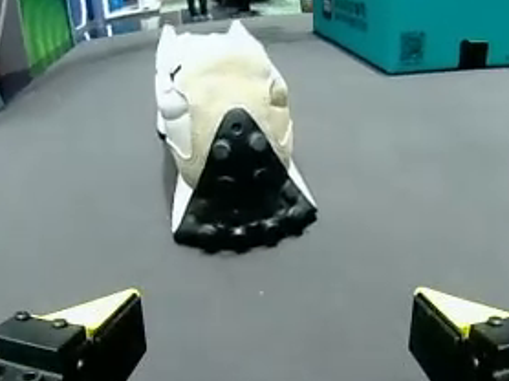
Which side edge of the image, right or left, would the teal cardboard box at (409,21) reach if pushed sideways along the longest route out? Format: JSON -> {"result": "left"}
For the teal cardboard box at (409,21) to be kept by the crop, which half of the frame should be trimmed off, left or right? Format: JSON -> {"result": "left"}
